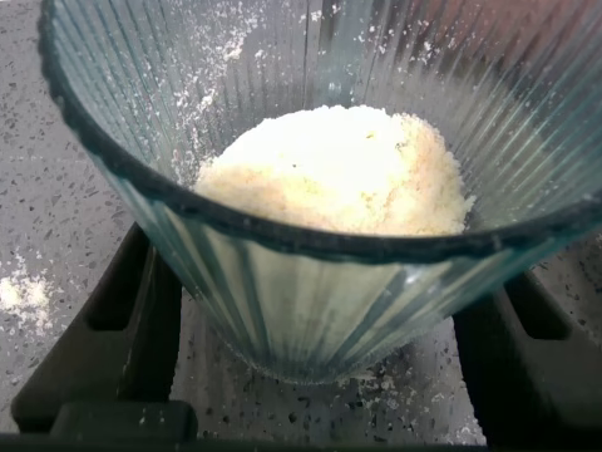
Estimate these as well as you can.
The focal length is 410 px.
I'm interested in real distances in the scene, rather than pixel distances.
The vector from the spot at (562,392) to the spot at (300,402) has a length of 7.8 cm.
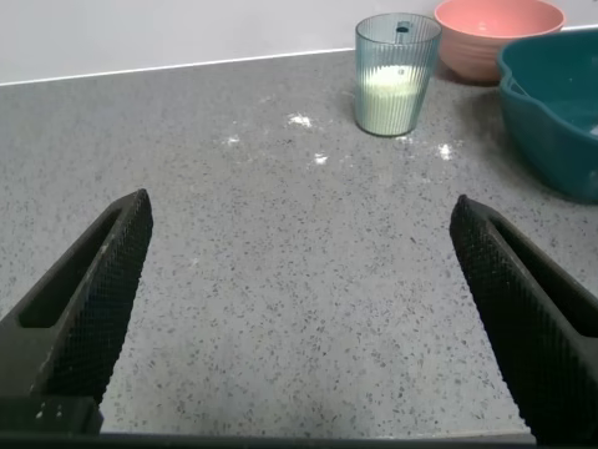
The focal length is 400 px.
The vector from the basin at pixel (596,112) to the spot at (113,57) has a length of 64.9 cm.
